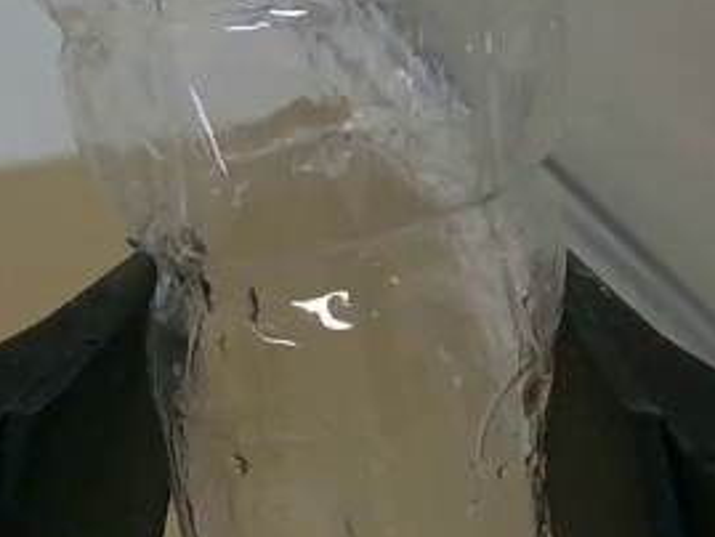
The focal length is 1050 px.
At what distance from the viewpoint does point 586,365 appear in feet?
0.322

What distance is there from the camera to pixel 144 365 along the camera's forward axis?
4.41 inches

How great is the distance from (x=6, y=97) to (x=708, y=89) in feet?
1.211

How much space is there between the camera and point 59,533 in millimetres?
88

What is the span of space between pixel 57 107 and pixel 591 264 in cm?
31.2

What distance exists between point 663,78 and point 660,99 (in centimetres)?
1.5

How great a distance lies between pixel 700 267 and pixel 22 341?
20.63 inches

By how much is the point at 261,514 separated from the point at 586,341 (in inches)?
1.97

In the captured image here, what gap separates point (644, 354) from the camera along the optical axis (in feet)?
0.326

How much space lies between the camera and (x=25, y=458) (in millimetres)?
79

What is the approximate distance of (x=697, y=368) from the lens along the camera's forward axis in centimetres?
9.7

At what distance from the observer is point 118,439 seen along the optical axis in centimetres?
10.3

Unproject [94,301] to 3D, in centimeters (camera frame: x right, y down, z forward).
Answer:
(-2.9, 0.3, 11.8)

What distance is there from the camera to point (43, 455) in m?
0.084

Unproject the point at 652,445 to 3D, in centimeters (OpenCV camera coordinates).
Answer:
(2.2, 1.3, 7.9)

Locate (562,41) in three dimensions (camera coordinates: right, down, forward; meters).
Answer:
(0.107, -0.118, 0.531)

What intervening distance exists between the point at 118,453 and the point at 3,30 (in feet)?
1.756

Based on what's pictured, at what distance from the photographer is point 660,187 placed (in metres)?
0.554
